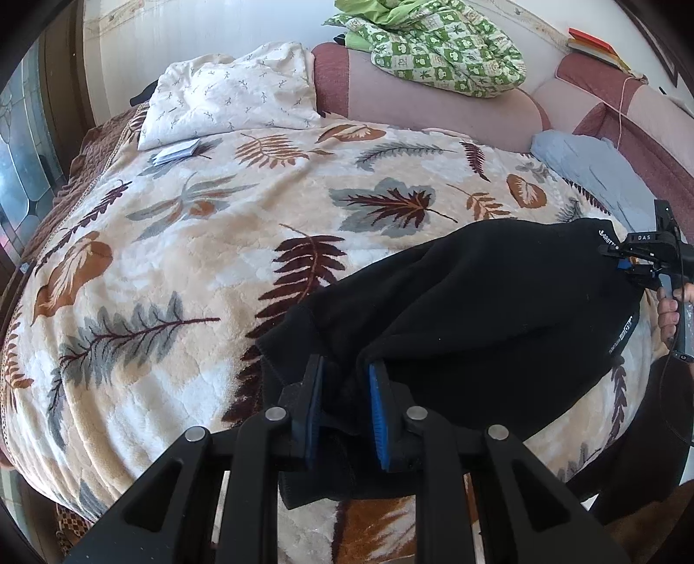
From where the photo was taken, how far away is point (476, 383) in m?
0.135

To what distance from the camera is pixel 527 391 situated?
0.448 ft

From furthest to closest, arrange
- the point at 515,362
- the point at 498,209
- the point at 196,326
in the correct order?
the point at 498,209
the point at 196,326
the point at 515,362

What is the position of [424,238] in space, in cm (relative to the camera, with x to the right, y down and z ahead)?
(8.0, -5.5, 26.2)

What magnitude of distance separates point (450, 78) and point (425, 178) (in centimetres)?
36.5

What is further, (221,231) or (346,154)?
(346,154)

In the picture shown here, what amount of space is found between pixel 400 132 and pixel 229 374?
0.577 m

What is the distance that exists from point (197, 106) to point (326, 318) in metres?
0.518

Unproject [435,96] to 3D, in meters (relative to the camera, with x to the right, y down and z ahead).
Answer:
(0.224, -0.488, 0.505)

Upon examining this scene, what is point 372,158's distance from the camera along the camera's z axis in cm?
38.8

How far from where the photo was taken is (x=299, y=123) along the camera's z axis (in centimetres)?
44.5

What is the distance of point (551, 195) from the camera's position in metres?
0.428

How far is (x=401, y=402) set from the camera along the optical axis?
84 mm

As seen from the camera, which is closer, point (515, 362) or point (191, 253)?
point (515, 362)

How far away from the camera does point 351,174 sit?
34.4 centimetres

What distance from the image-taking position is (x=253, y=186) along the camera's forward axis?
29.8cm

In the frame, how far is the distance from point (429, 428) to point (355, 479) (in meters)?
0.061

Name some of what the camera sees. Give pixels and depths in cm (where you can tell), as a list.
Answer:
- small booklet (176, 152): 35.0 cm
- blue-grey cloth (586, 169)
- leaf-patterned blanket (195, 269): 18.8 cm
- green checked quilt (438, 48)
- white pillow (230, 100): 38.4 cm
